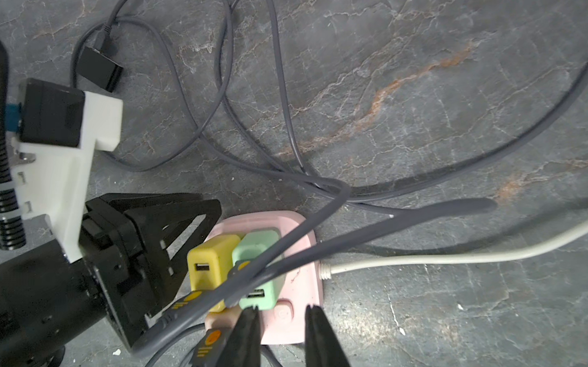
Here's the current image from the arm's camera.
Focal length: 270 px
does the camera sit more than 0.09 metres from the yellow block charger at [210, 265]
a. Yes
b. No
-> a
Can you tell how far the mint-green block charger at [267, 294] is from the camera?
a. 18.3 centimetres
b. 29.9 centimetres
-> a
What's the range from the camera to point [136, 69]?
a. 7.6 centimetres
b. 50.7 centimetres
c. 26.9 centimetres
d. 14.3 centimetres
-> c
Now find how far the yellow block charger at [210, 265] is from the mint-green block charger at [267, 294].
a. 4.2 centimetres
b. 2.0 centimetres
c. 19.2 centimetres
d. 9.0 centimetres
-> a
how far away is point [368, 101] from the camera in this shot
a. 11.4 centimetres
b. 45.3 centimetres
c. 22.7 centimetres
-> c
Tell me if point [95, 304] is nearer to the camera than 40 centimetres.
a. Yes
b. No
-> a
